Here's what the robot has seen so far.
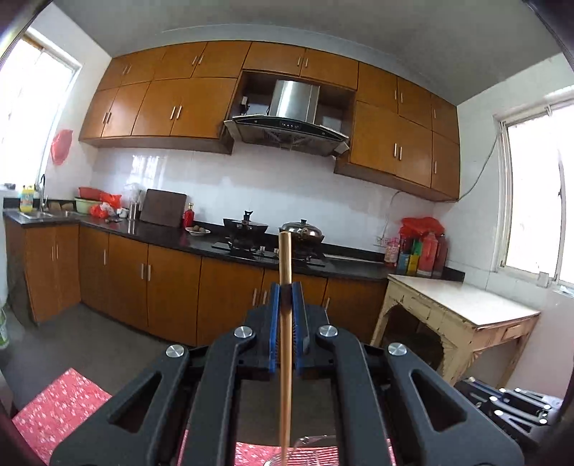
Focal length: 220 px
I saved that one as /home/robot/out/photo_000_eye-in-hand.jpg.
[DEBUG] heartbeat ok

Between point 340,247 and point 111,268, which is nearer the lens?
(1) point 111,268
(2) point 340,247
1

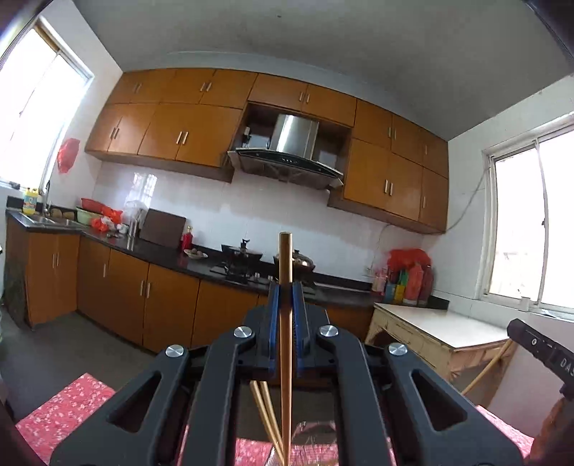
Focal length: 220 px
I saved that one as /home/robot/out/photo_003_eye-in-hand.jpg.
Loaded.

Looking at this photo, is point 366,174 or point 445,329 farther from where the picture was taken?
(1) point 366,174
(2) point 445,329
1

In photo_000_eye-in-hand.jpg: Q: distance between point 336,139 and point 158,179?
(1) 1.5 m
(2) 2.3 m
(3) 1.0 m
1

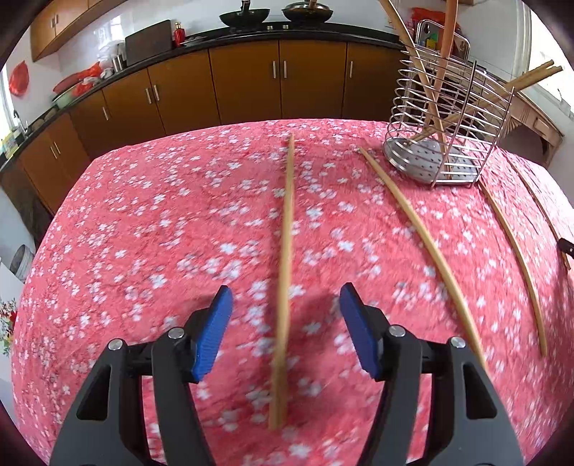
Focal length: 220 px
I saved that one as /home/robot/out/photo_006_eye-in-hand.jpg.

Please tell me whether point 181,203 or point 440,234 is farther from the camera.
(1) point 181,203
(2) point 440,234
1

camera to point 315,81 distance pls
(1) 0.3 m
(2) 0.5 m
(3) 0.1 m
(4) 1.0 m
4

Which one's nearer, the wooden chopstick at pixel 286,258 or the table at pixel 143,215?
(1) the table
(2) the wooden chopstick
2

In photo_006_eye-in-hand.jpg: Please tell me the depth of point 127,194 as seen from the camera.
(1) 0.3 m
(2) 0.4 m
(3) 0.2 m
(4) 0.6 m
3

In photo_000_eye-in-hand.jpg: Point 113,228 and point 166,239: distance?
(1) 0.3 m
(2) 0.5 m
2

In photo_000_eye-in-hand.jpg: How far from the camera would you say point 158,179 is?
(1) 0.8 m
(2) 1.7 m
2

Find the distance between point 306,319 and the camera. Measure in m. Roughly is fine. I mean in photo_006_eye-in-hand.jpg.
0.1 m

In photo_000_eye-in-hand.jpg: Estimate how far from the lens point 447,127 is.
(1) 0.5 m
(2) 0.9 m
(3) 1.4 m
3

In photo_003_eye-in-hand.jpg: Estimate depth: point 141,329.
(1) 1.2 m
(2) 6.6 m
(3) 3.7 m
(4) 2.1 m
1

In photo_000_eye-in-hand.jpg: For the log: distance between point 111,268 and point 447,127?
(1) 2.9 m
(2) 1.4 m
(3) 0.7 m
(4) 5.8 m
1

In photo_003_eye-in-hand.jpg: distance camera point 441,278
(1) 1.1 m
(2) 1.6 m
2

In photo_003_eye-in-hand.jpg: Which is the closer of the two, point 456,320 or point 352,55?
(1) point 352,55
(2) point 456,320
2

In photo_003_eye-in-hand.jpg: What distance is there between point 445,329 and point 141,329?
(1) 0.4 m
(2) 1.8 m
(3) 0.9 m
2

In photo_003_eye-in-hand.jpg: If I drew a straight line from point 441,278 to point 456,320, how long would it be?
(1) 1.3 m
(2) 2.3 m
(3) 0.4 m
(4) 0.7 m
4

